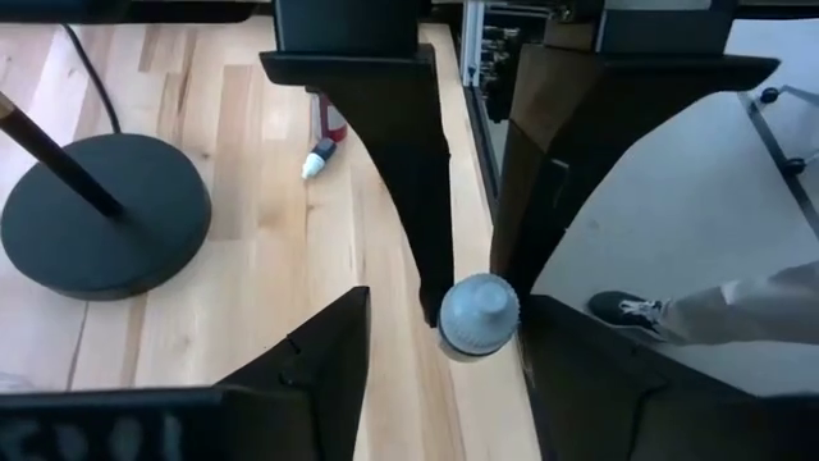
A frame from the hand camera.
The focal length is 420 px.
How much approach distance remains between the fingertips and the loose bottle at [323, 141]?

Approx. 329 mm.

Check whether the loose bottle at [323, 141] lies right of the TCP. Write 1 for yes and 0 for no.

0

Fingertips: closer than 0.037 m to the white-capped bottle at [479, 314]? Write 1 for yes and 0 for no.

1

